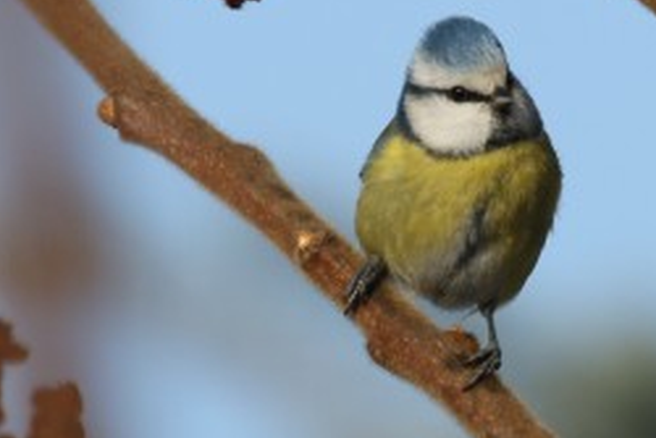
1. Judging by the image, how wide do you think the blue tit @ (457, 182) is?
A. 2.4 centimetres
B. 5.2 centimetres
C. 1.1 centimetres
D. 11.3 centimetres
B
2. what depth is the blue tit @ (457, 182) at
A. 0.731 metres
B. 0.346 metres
A
